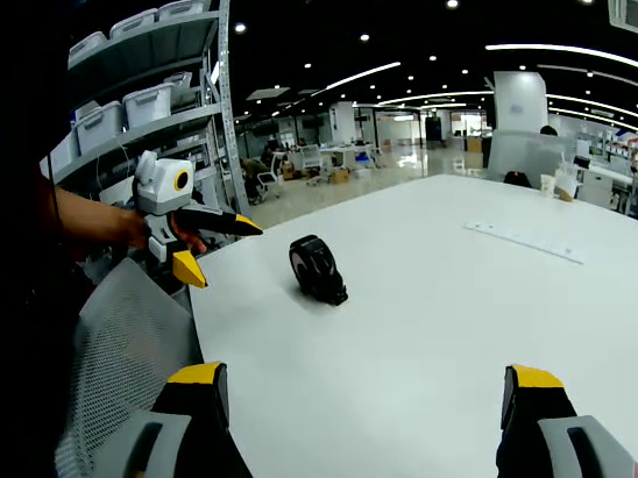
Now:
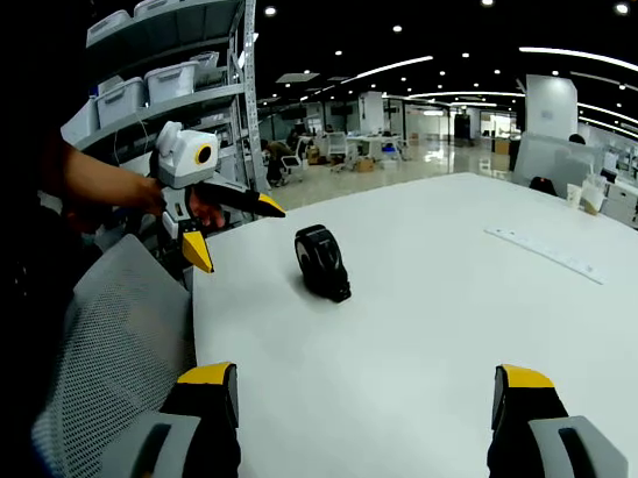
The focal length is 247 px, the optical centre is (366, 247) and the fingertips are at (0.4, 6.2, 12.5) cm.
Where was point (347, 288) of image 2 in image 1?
[343, 292]
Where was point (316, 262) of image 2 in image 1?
[312, 269]
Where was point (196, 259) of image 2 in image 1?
[189, 278]
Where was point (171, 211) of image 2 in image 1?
[157, 235]
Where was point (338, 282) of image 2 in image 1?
[334, 286]
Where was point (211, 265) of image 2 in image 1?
[205, 282]
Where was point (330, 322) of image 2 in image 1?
[328, 327]
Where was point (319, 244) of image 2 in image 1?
[314, 253]
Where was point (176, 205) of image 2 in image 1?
[161, 229]
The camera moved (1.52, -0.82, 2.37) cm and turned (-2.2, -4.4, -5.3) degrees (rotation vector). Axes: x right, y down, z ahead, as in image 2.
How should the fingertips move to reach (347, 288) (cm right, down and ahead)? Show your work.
Match in image 1: (343, 292)
Lens distortion: small
With the camera's turn undone = (343, 292) rotated by (2.2, 4.4, 5.3) degrees = (359, 281)
Disparity in x = 359 - 347 = 12 px
Pixels from centre = 359 - 366 = -7 px
Depth = (focal length × move right - pixels from centre × move ahead) / disparity = (247 × 1.52 - (-7) × 2.37) / 12 = (375.44 - (-16.59)) / 12 = 392.03 / 12 = 32.7 cm
Right of the camera ≈ -2.6 cm
Down from the camera ≈ 5.6 cm
From the fingertips = (right, down, depth) - fingertips = (-2.6, 5.6, 32.7) - (0.4, 6.2, 12.5) = (-3.0, -0.6, 20.2) cm
Between the fingers? no
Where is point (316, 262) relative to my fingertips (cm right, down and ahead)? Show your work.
Match in image 1: (312, 269)
Lens distortion: small
With the camera's turn undone = (312, 269) rotated by (2.2, 4.4, 5.3) degrees = (330, 255)
Disparity in x = 330 - 316 = 14 px
Pixels from centre = 330 - 366 = -36 px
Depth = (focal length × move right - pixels from centre × move ahead) / disparity = (247 × 1.52 - (-36) × 2.37) / 14 = (375.44 - (-85.32)) / 14 = 460.76 / 14 = 32.9 cm
Right of the camera ≈ -6.8 cm
Down from the camera ≈ 2.1 cm
From the fingertips = (right, down, depth) - fingertips = (-6.8, 2.1, 32.9) - (0.4, 6.2, 12.5) = (-7.2, -4.1, 20.4) cm
Between the fingers? no
